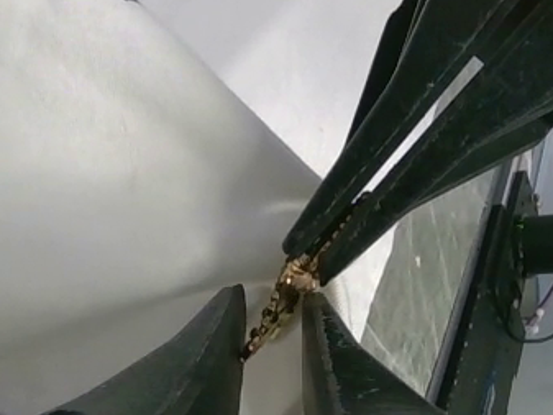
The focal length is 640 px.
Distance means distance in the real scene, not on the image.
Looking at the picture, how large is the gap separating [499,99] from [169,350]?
74 millimetres

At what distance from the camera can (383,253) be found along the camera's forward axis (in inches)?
17.15

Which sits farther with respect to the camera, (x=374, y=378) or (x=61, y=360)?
(x=61, y=360)

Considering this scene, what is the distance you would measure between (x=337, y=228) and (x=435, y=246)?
1.337ft

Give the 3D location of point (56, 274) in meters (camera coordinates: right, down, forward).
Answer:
(-0.059, 0.018, 0.174)

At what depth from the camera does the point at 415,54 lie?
0.12m

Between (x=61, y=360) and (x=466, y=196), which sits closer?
(x=61, y=360)

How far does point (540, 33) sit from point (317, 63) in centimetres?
29.4

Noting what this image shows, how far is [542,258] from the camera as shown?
649 millimetres

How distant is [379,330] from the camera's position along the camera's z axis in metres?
0.43

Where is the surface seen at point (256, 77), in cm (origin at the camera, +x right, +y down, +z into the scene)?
(-1.0, -6.9, 34.6)

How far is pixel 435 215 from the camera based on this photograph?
1.738 feet

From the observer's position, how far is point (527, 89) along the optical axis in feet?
0.38

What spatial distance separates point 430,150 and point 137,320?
0.11 metres

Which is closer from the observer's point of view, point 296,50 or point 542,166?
point 296,50

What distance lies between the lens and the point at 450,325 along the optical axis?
1.745ft

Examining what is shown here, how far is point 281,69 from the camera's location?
1.199ft

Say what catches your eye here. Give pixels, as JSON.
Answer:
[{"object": "brooch", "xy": [281, 291]}]
